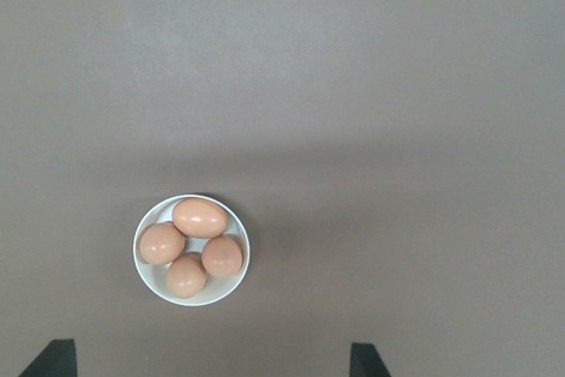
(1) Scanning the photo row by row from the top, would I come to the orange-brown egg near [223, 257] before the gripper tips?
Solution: yes
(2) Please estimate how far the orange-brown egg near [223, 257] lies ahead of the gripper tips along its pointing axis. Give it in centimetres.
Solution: ~30.4 cm
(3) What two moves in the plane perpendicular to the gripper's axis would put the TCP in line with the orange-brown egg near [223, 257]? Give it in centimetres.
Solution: left: 1.2 cm, down: 5.0 cm
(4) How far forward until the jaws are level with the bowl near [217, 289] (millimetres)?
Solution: ~314 mm
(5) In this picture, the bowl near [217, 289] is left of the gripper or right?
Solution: left
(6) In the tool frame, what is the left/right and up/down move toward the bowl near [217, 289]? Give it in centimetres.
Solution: left: 1.9 cm, down: 8.7 cm
